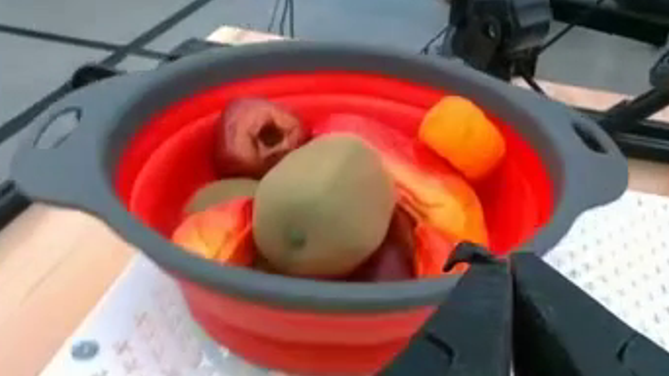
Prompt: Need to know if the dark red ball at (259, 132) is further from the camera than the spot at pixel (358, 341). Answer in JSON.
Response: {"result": true}

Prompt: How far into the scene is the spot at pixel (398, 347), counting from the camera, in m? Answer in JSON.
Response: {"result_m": 0.236}

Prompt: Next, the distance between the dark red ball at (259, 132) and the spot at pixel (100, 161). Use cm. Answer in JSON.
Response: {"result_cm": 7.1}

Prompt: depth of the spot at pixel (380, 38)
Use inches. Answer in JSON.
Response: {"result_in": 115.4}

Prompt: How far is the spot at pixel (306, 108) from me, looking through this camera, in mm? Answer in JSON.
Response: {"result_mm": 339}

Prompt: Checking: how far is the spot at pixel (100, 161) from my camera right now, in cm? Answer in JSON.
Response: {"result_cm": 23.8}

